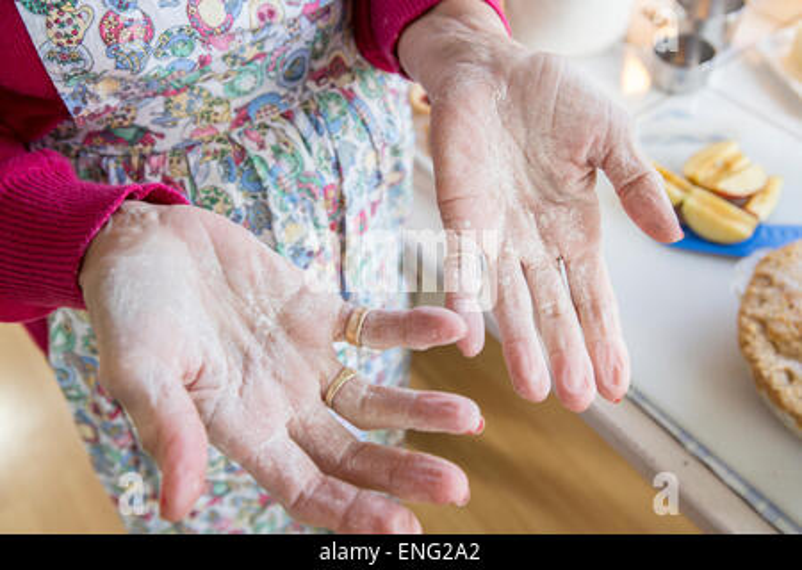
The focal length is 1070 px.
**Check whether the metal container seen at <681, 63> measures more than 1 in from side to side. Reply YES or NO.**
YES

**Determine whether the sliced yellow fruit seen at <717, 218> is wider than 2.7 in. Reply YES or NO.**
NO

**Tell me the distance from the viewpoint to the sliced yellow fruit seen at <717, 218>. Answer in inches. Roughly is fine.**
33 in

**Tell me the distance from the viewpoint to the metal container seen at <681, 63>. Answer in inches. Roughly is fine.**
39 in

